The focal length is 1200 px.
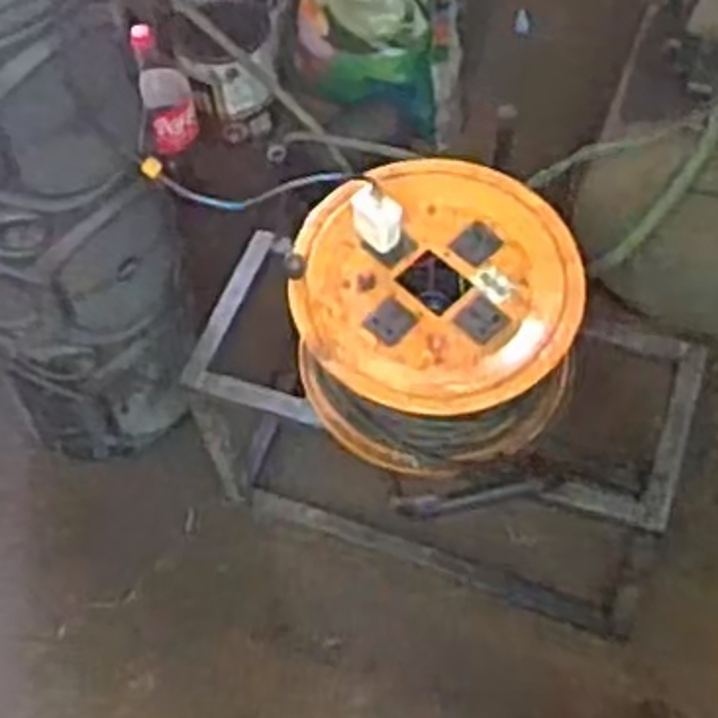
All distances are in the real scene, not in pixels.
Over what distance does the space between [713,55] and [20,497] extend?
1.040 metres

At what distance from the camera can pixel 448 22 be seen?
1782 millimetres

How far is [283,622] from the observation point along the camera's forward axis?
4.971ft

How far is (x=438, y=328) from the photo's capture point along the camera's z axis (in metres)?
1.161

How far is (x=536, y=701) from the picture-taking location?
146.2 cm

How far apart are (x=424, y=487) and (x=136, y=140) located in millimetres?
471

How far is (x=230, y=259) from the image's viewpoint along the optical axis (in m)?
1.470

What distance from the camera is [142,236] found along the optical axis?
1.355 m

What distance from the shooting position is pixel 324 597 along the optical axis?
151.7 cm

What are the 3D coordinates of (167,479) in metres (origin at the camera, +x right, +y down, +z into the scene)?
(-0.257, 0.159, 1.611)

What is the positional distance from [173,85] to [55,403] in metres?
0.509

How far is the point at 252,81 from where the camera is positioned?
1.800m

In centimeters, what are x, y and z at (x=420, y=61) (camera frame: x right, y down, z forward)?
(9.3, -44.9, 178.7)

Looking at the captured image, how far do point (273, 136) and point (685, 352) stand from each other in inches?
32.76

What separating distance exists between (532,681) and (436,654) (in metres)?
0.116

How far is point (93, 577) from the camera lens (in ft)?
5.148

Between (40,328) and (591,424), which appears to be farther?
(591,424)

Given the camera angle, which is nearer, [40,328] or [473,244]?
[473,244]

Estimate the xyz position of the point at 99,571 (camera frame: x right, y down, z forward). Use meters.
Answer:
(-0.339, 0.274, 1.572)

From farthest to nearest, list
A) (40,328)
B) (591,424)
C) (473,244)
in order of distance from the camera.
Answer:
(591,424), (40,328), (473,244)

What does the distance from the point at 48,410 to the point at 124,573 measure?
236 millimetres

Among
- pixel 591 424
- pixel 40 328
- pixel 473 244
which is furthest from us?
pixel 591 424
